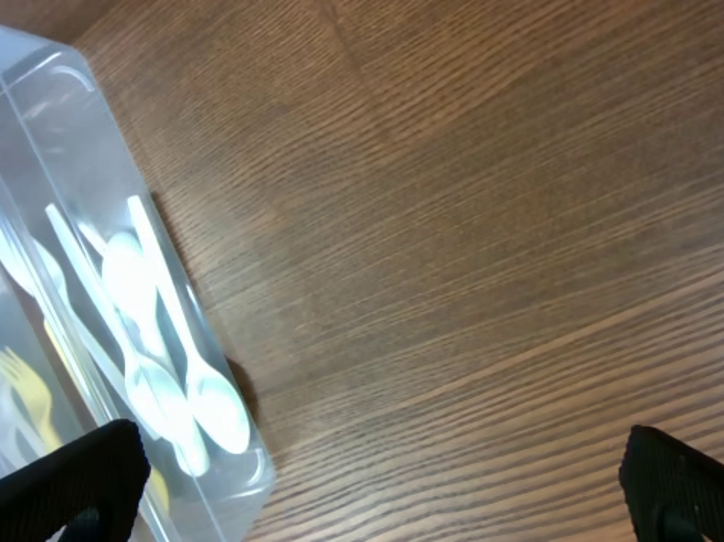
Turning the photo 90 degrees so its left edge becomes the bottom, would the white plastic utensil @ x=215, y=404 be above or below the gripper?
below
So that the arms' paths don't cross, which object should the left-hand arm in the image handle, the white spoon @ x=6, y=253 or the white plastic utensil @ x=215, y=404?
the white spoon
If the robot's leftward approach in the camera view was meant to end in line with the white spoon @ x=6, y=253, which error did it make, overshot or stopped short?
stopped short
